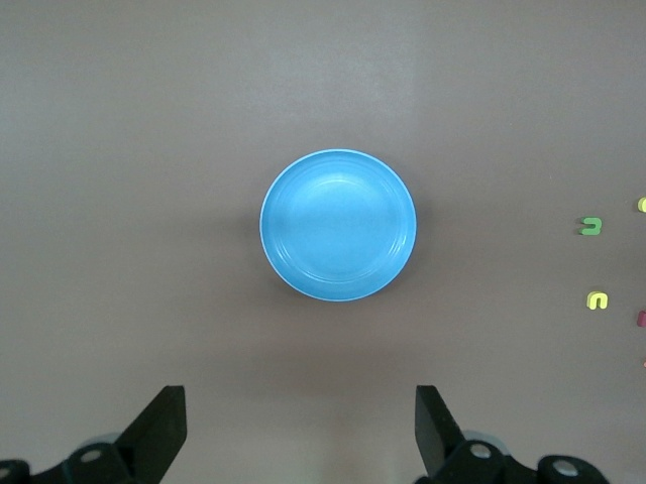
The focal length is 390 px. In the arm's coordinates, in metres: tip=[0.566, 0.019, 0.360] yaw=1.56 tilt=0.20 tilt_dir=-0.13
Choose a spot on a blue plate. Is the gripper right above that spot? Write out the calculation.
Blue plate: at (338, 226)
Where the gripper would land: (324, 215)
Error right in the image: about 0.018 m
Error up in the image: about -0.015 m
Image right, in the arm's axes = (cos(yaw), sin(yaw)) = (cos(1.56), sin(1.56)) = (0.011, 1.000)
Image up, in the arm's axes = (-sin(yaw), cos(yaw)) = (-1.000, 0.011)
Move = error right * image right + error up * image up = 0.018 * (0.011, 1.000) + (-0.015) * (-1.000, 0.011) = (0.015, 0.018) m
Goal = tip + move = (0.566, 0.019) + (0.015, 0.018) = (0.581, 0.037) m
Length of the move = sqrt(0.015^2 + 0.018^2) = 0.023 m
Lined up (within 0.02 m)? 0.023 >= 0.02, so no
